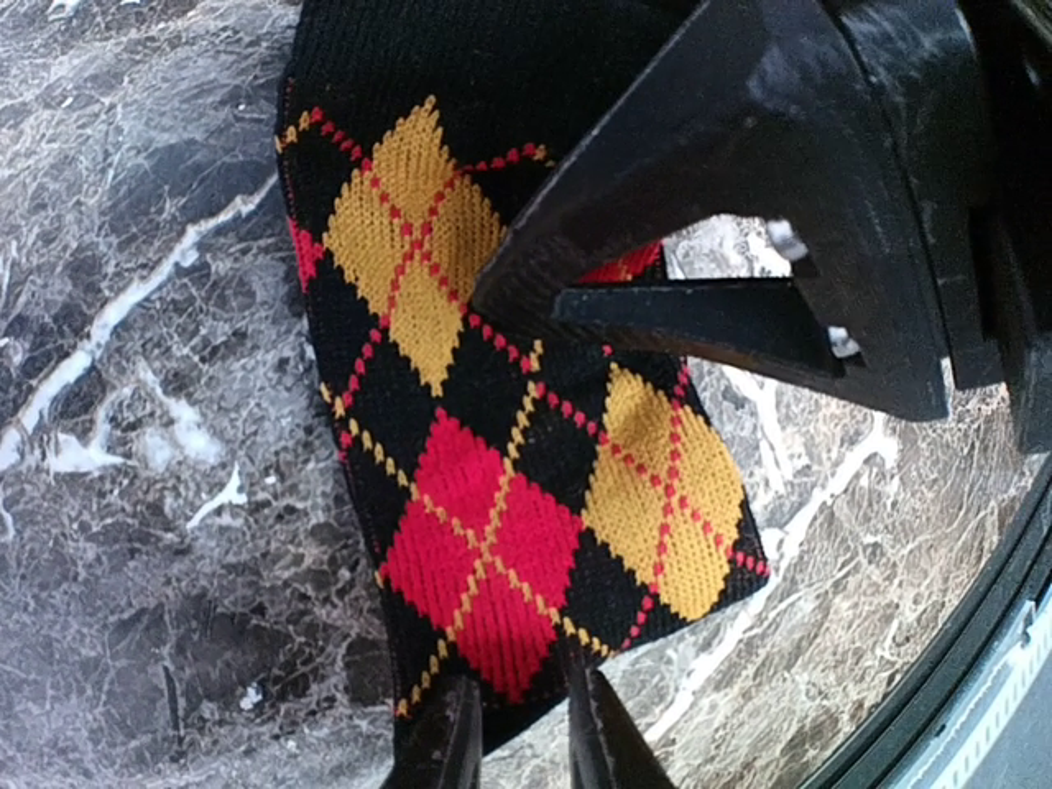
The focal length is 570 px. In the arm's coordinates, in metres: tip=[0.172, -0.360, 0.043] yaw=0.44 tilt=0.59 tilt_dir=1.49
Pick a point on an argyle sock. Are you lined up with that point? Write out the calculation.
Argyle sock: pixel (549, 497)
Spot straight below the gripper: (510, 678)
Error right in the image ≈ 0.013 m
Error up in the image ≈ 0.035 m
Image right, in the arm's axes = (cos(yaw), sin(yaw)) = (cos(0.44), sin(0.44)) = (0.905, 0.426)
Image up, in the arm's axes = (-sin(yaw), cos(yaw)) = (-0.426, 0.905)
Move = error right × image right + error up × image up = 0.013 × (0.905, 0.426) + 0.035 × (-0.426, 0.905) = (-0.003, 0.037) m
New position = tip + move = (0.172, -0.360) + (-0.003, 0.037) = (0.169, -0.323) m
Length of the move = √((-0.003)² + 0.037²) = 0.037 m
Lined up (within 0.02 m)? 0.037 ≥ 0.02, so no
